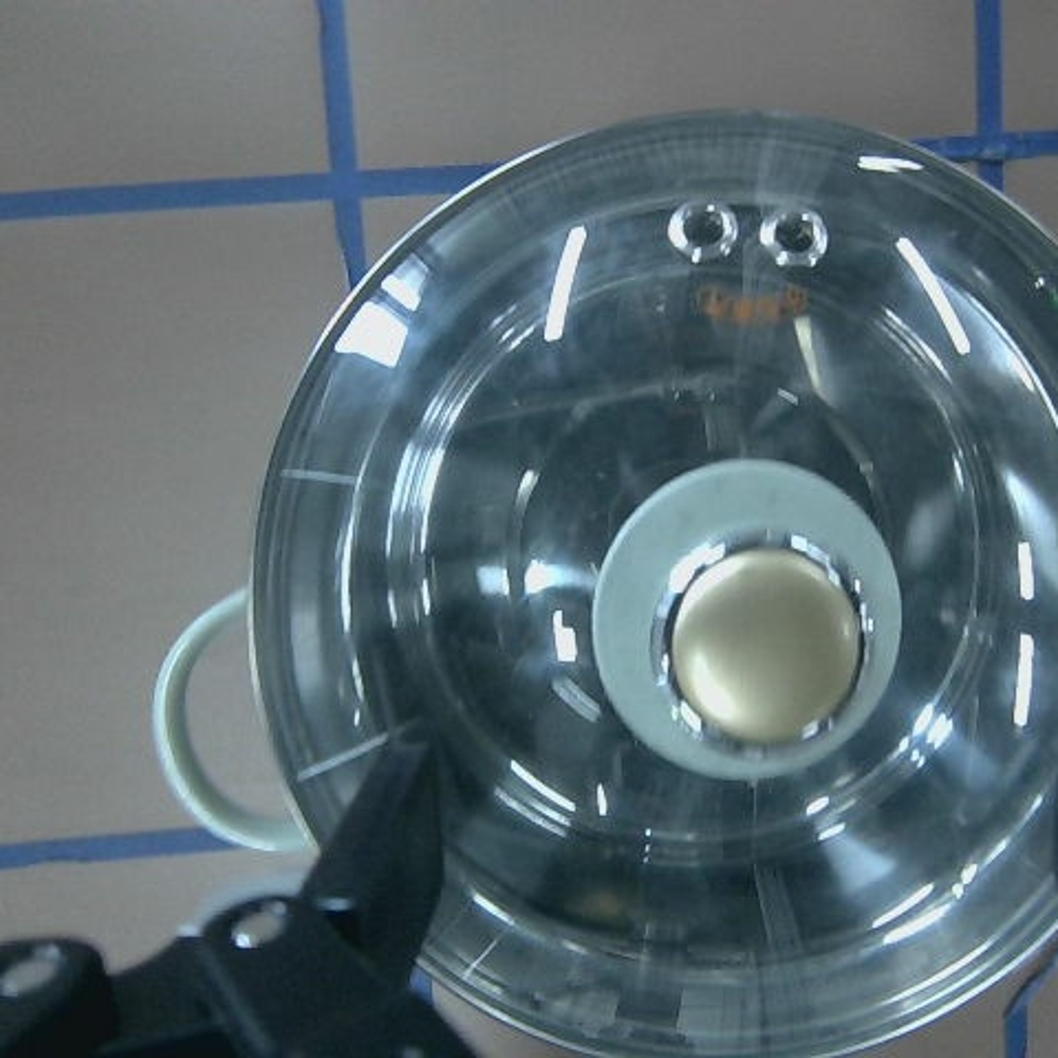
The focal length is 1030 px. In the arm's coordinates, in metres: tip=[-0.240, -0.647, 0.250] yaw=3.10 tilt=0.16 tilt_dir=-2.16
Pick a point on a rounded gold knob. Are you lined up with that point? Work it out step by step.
Rounded gold knob: pixel (768, 638)
Going straight down, the gripper lands at: (715, 708)
Offset right in the picture ~ 0.010 m
Offset up in the picture ~ 0.013 m
Picture right, in the arm's axes = (cos(yaw), sin(yaw)) = (cos(3.10), sin(3.10)) = (-0.999, 0.042)
Picture up, in the arm's axes = (-sin(yaw), cos(yaw)) = (-0.042, -0.999)
Move = offset right * picture right + offset up * picture up = 0.010 * (-0.999, 0.042) + 0.013 * (-0.042, -0.999) = (-0.011, -0.013) m
Target = tip + move = (-0.240, -0.647) + (-0.011, -0.013) = (-0.251, -0.660) m
Distance to move = sqrt((-0.011)**2 + (-0.013)**2) = 0.017 m
Lined up (within 0.02 m)? 0.017 < 0.02, so yes
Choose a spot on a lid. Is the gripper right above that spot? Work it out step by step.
Lid: pixel (724, 479)
Going straight down, the gripper lands at: (715, 708)
Offset right in the picture ~ 0.004 m
Offset up in the picture ~ 0.044 m
Picture right, in the arm's axes = (cos(yaw), sin(yaw)) = (cos(3.10), sin(3.10)) = (-0.999, 0.042)
Picture up, in the arm's axes = (-sin(yaw), cos(yaw)) = (-0.042, -0.999)
Move = offset right * picture right + offset up * picture up = 0.004 * (-0.999, 0.042) + 0.044 * (-0.042, -0.999) = (-0.006, -0.044) m
Target = tip + move = (-0.240, -0.647) + (-0.006, -0.044) = (-0.246, -0.691) m
Distance to move = sqrt((-0.006)**2 + (-0.044)**2) = 0.044 m
Lined up (within 0.02 m)? 0.044 >= 0.02, so no
